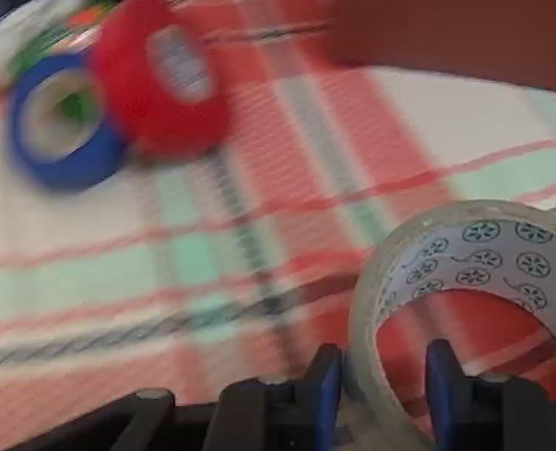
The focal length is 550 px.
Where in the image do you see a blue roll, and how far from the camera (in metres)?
[57, 128], 0.220 metres

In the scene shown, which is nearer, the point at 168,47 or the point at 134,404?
the point at 134,404

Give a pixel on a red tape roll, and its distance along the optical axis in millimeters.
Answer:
(160, 76), 205 millimeters

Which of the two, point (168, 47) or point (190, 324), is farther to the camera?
point (168, 47)

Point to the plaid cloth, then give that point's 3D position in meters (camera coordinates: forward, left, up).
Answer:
(99, 280), at (0.194, 0.066, -0.020)

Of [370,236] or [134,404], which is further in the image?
[370,236]

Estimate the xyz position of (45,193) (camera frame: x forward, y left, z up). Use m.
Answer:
(0.219, 0.099, 0.014)

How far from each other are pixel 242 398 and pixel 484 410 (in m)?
0.046

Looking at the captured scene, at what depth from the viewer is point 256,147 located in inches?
9.48

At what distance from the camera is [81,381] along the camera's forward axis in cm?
17.0

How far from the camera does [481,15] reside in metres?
0.249

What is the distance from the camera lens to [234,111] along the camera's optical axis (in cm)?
25.4

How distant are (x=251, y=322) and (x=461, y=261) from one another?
0.243 ft

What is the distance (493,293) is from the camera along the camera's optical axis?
0.191m

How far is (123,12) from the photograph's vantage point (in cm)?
20.3

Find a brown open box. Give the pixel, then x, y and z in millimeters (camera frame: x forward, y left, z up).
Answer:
(543,3), at (239, -129, 114)

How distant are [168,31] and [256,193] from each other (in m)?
0.079

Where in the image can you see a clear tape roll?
(509,290)

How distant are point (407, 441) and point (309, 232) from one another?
107mm

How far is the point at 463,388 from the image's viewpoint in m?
0.102

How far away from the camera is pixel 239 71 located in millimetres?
273

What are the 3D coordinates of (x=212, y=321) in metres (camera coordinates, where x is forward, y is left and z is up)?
(0.186, 0.023, -0.033)
